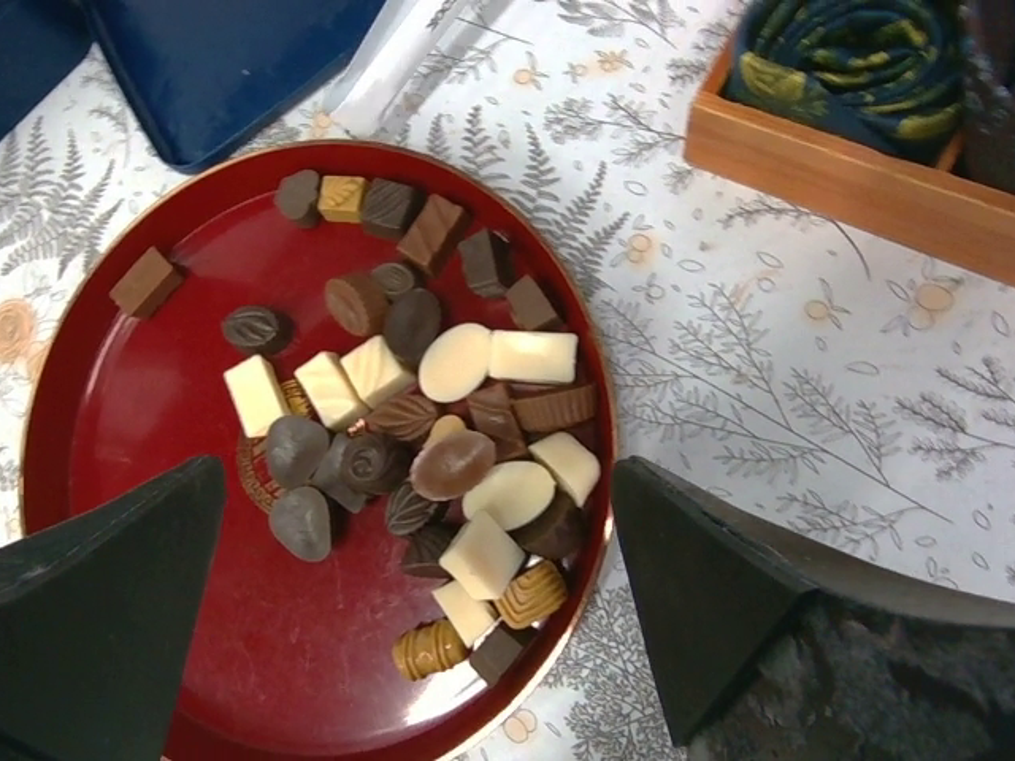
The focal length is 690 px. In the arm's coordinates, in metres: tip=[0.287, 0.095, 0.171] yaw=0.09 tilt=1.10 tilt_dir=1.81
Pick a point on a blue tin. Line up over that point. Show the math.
Blue tin: at (19, 46)
Going straight down, the gripper lands at: (518, 499)
Offset right in the image: about -0.283 m
Offset up in the image: about 0.266 m
Image right, in the arm's axes = (cos(yaw), sin(yaw)) = (cos(0.09), sin(0.09)) = (0.996, 0.090)
Image up, in the arm's axes = (-sin(yaw), cos(yaw)) = (-0.090, 0.996)
Move = offset right * image right + offset up * image up = -0.283 * (0.996, 0.090) + 0.266 * (-0.090, 0.996) = (-0.306, 0.239) m
New position = tip + move = (0.287, 0.095) + (-0.306, 0.239) = (-0.019, 0.334) m
Distance to move = sqrt((-0.306)^2 + 0.239^2) = 0.388 m
Lined up to begin with (within 0.02 m)? 0.388 >= 0.02, so no
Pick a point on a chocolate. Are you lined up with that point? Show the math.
Chocolate: at (486, 254)
Going straight down, the gripper lands at: (518, 499)
Offset right in the image: about -0.010 m
Offset up in the image: about 0.105 m
Image right, in the arm's axes = (cos(yaw), sin(yaw)) = (cos(0.09), sin(0.09)) = (0.996, 0.090)
Image up, in the arm's axes = (-sin(yaw), cos(yaw)) = (-0.090, 0.996)
Move = offset right * image right + offset up * image up = -0.010 * (0.996, 0.090) + 0.105 * (-0.090, 0.996) = (-0.019, 0.104) m
New position = tip + move = (0.287, 0.095) + (-0.019, 0.104) = (0.268, 0.199) m
Distance to move = sqrt((-0.019)^2 + 0.104^2) = 0.106 m
Lined up (within 0.02 m)? 0.106 >= 0.02, so no
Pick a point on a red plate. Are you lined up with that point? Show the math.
Red plate: at (294, 690)
Going straight down, the gripper lands at: (518, 499)
Offset right in the image: about -0.110 m
Offset up in the image: about -0.085 m
Image right, in the arm's axes = (cos(yaw), sin(yaw)) = (cos(0.09), sin(0.09)) = (0.996, 0.090)
Image up, in the arm's axes = (-sin(yaw), cos(yaw)) = (-0.090, 0.996)
Move = offset right * image right + offset up * image up = -0.110 * (0.996, 0.090) + (-0.085) * (-0.090, 0.996) = (-0.102, -0.095) m
New position = tip + move = (0.287, 0.095) + (-0.102, -0.095) = (0.185, 0.000) m
Distance to move = sqrt((-0.102)^2 + (-0.095)^2) = 0.139 m
Lined up (within 0.02 m)? 0.139 >= 0.02, so no
